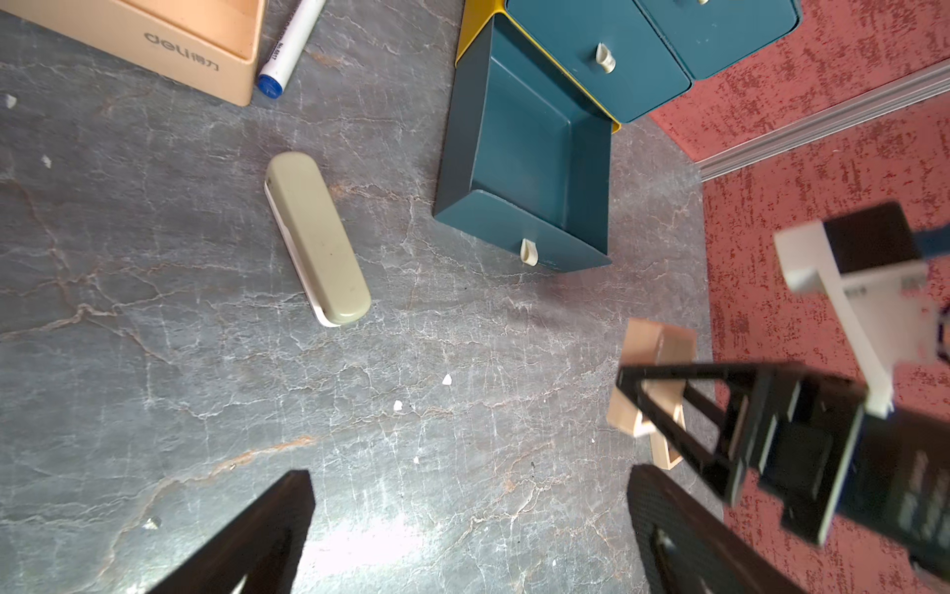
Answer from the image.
Question: how much further forward from fingertips to the teal drawer at <569, 25>
Answer: 11.3 inches

Question: How far above or below the gripper's pointing line is the teal drawer at <569, 25> in the wrist camera image?
Answer: 6.0 inches up

Question: How far left or right of the fingertips is the teal drawer at <569, 25>?
Answer: 3.3 inches right

